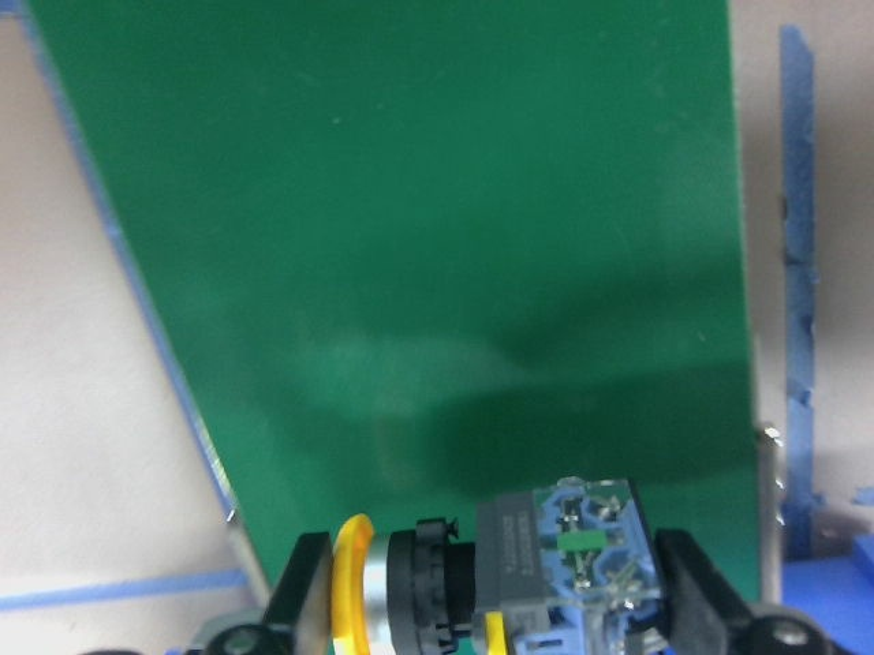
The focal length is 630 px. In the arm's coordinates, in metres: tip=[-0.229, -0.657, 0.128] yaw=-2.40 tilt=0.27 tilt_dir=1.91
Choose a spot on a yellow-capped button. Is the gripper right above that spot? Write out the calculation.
Yellow-capped button: at (545, 546)
Spot straight below the gripper: (489, 556)
Gap right in the picture ≈ 0.013 m
Gap up in the picture ≈ 0.015 m
Picture right, in the arm's axes = (cos(yaw), sin(yaw)) = (cos(-2.40), sin(-2.40)) = (-0.737, -0.675)
Picture up, in the arm's axes = (-sin(yaw), cos(yaw)) = (0.675, -0.737)
Move = gap right × picture right + gap up × picture up = 0.013 × (-0.737, -0.675) + 0.015 × (0.675, -0.737) = (0.001, -0.020) m
New position = tip + move = (-0.229, -0.657) + (0.001, -0.020) = (-0.228, -0.677) m
Length of the move = √(0.001² + (-0.020)²) = 0.02002 m
Lined up (within 0.02 m)? 0.02002 ≥ 0.02, so no
